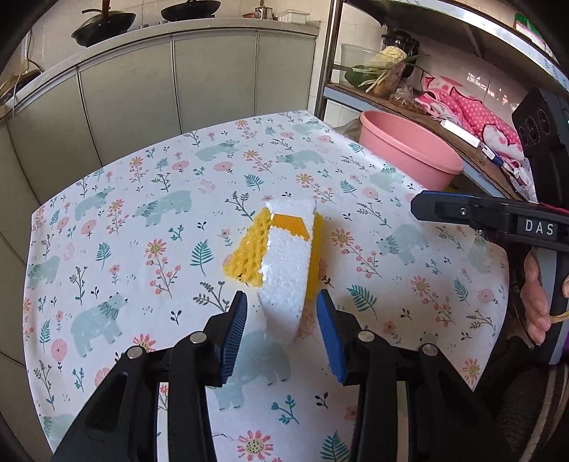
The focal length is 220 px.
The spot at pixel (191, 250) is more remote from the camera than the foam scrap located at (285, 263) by 36 millimeters.
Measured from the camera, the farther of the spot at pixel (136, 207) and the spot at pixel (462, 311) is the spot at pixel (136, 207).
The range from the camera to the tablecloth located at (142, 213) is 186 millimeters.
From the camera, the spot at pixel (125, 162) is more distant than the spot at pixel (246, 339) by 105 millimeters.
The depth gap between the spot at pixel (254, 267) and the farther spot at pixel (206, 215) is 47 millimeters.
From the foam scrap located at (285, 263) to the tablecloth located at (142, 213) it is 158 millimeters.
